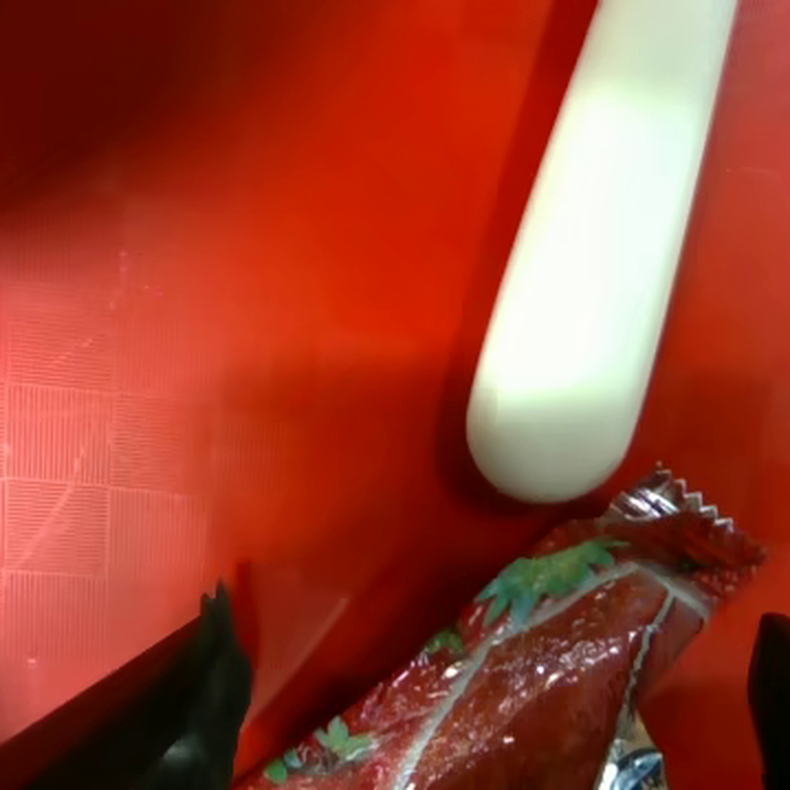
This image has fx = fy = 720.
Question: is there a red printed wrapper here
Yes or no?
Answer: yes

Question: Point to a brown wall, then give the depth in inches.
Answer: I'd need a view that shows the brown wall, and this one doesn't.

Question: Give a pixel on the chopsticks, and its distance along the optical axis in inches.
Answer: This photo doesn't show any chopsticks.

